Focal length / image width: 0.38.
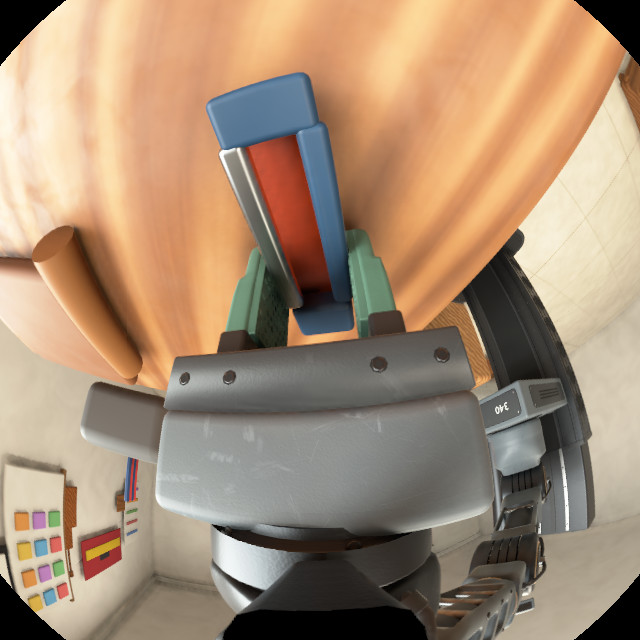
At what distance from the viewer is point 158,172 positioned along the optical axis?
8.6 centimetres

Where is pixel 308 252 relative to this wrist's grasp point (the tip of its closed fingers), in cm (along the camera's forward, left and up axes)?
(-1.2, 0.3, 0.3)

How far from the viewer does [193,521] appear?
2316mm

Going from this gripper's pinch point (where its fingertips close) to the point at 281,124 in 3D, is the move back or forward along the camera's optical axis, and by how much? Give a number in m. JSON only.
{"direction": "back", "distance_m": 0.073}

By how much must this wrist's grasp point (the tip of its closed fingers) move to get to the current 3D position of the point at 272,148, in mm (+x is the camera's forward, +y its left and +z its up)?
(-54, 14, 33)

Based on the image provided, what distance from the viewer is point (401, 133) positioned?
80 mm

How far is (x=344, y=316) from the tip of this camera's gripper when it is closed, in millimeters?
33

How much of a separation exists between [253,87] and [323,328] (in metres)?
0.12

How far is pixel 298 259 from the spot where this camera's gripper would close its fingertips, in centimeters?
1.1

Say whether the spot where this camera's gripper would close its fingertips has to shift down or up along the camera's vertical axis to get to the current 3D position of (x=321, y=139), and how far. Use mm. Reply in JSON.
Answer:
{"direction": "up", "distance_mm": 24}

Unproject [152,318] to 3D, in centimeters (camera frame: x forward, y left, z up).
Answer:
(18.3, 14.8, 0.1)

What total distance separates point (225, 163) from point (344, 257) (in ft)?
0.19

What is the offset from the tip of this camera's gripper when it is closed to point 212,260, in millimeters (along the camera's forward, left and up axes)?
(9, 62, 7)

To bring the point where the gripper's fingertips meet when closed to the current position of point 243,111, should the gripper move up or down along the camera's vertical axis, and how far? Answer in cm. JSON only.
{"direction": "up", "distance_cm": 3.0}

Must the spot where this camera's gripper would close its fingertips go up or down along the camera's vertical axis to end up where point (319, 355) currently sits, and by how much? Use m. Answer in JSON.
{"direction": "down", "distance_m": 0.039}

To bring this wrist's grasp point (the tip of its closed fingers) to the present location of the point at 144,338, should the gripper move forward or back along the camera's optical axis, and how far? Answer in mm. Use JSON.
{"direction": "forward", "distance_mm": 82}

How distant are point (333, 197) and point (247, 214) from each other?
31 mm

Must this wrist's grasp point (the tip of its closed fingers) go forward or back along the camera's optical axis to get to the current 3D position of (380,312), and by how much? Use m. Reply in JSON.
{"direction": "back", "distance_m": 0.050}

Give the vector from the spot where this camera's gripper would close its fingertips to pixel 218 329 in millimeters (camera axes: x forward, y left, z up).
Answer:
(71, 84, -38)

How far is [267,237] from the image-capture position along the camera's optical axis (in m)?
0.09
